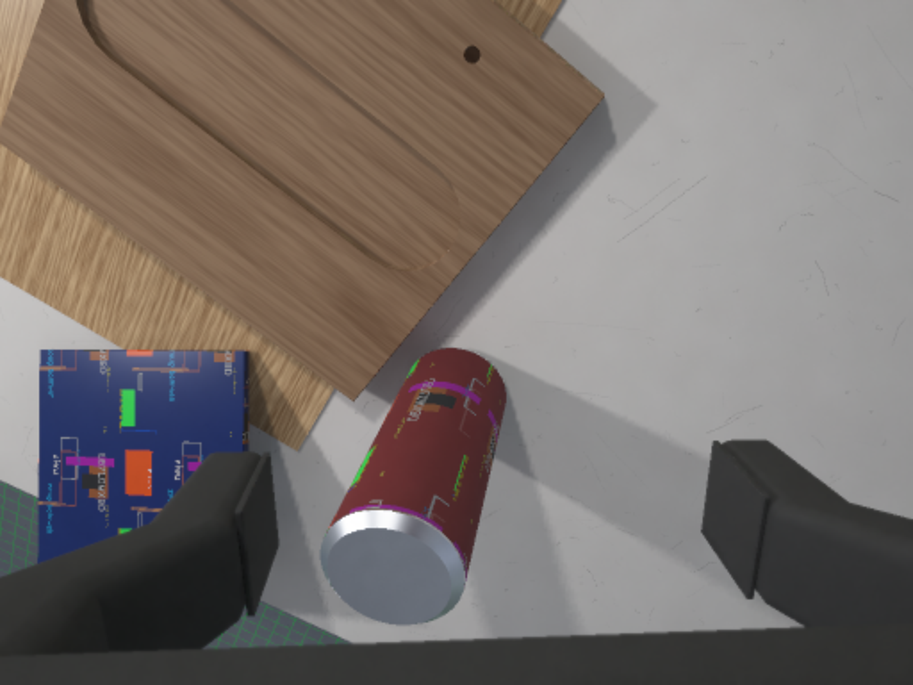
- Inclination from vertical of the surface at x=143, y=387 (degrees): 64
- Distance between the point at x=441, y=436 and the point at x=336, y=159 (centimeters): 13.2
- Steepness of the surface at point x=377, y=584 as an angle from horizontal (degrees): 0
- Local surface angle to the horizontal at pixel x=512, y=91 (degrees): 0
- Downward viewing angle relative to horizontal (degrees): 62
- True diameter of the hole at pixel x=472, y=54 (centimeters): 0.7
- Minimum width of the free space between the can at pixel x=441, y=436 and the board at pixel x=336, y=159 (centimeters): 1.2
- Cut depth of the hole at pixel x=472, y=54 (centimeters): 0.5
